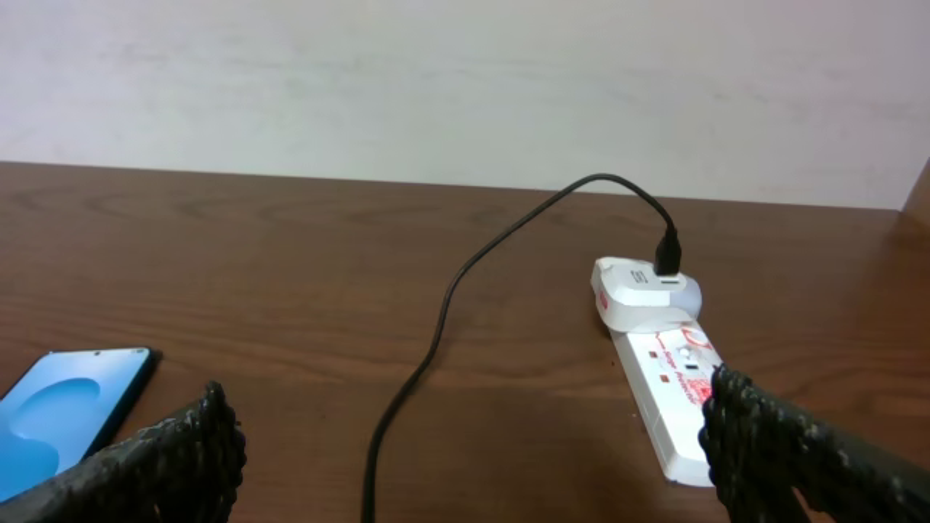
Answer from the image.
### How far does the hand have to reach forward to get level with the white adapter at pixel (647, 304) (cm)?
21.3 centimeters.

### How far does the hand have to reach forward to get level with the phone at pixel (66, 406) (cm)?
14.9 centimeters.

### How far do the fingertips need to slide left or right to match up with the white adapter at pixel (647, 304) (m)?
Right by 0.128 meters.

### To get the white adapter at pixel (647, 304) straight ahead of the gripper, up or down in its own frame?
Down.

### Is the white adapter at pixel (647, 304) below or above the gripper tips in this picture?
Above.

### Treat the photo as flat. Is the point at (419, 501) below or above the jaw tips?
Below.

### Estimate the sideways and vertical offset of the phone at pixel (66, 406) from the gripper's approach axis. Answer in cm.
Left by 24.2 centimeters, then down by 12.9 centimeters.

